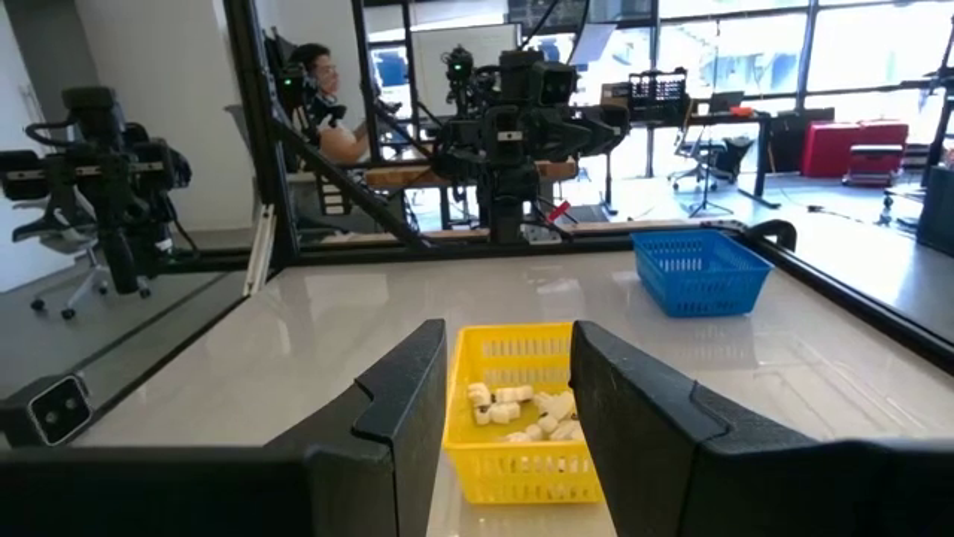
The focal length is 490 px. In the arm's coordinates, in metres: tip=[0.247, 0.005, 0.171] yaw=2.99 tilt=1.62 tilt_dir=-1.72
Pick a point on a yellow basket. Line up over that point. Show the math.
Yellow basket: at (534, 472)
Where the gripper would land: below the image
Error right in the image ~ 0.017 m
Error up in the image ~ 0.147 m
Image right, in the arm's axes = (cos(yaw), sin(yaw)) = (cos(2.99), sin(2.99)) = (-0.989, 0.151)
Image up, in the arm's axes = (-sin(yaw), cos(yaw)) = (-0.151, -0.989)
Move = error right * image right + error up * image up = 0.017 * (-0.989, 0.151) + 0.147 * (-0.151, -0.989) = (-0.039, -0.143) m
Goal = tip + move = (0.247, 0.005) + (-0.039, -0.143) = (0.208, -0.138) m
Length of the move = sqrt((-0.039)**2 + (-0.143)**2) = 0.148 m
Lined up to begin with (within 0.02 m)? 0.148 >= 0.02, so no
